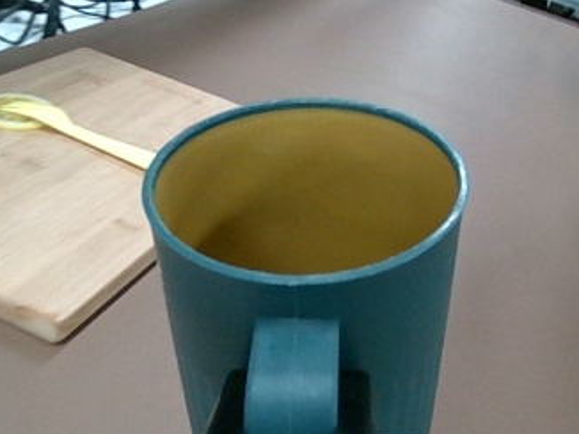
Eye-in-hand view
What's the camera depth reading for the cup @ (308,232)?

approx. 20 cm

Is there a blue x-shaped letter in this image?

no

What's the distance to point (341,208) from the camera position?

approx. 20 cm

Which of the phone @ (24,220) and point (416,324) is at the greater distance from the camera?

I can't spot any phone.

